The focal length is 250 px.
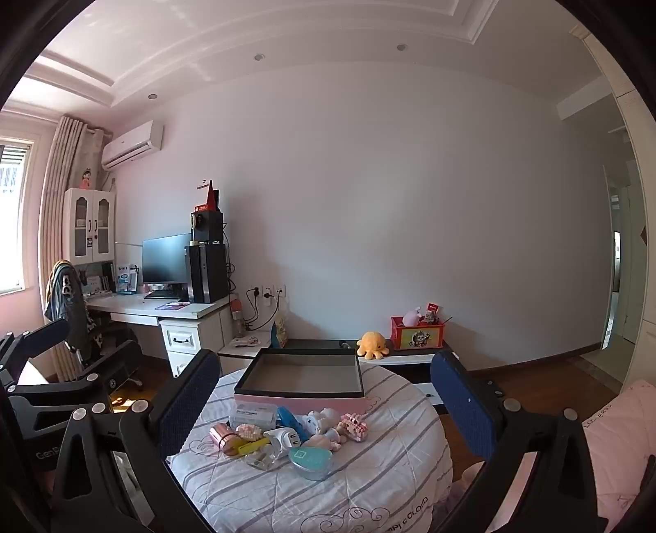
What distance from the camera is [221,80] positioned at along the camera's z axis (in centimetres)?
156.5

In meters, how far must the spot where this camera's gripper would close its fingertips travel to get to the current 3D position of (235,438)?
0.362

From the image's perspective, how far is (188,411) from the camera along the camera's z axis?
0.269 ft

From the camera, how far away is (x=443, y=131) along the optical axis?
1.503 m

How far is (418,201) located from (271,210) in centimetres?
102.4

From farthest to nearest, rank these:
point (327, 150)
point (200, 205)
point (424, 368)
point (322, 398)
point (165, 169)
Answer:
point (165, 169) → point (327, 150) → point (200, 205) → point (424, 368) → point (322, 398)

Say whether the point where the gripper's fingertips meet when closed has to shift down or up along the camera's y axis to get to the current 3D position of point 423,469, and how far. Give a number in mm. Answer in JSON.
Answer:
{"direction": "down", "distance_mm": 269}

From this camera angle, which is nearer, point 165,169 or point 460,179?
point 460,179

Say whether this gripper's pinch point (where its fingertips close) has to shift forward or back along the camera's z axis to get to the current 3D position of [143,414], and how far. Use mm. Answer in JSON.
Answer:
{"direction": "back", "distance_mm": 67}

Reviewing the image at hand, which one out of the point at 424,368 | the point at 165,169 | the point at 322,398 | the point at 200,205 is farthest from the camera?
the point at 165,169

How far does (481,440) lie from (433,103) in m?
2.167

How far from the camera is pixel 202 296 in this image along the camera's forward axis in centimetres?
146.5

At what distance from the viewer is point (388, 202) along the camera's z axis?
1616 millimetres

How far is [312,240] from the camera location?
169.2cm

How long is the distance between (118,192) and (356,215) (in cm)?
236.1

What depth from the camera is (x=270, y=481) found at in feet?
0.971

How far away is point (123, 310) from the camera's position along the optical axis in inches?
52.18

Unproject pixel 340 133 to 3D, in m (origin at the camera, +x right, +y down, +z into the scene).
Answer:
(0.124, -1.055, 1.589)

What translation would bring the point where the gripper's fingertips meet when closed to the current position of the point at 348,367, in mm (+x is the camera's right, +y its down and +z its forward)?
(71, 213, 571)

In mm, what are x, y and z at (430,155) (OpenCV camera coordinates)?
(771, -905, 1542)

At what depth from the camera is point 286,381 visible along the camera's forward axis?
2.045ft

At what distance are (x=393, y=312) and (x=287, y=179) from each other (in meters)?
1.185

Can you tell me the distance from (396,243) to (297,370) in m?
1.217

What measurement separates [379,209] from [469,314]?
1.015 meters

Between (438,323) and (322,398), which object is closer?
(322,398)

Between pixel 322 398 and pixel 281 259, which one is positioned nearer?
pixel 322 398

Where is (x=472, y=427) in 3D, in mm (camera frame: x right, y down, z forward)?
(58, 57, 73)
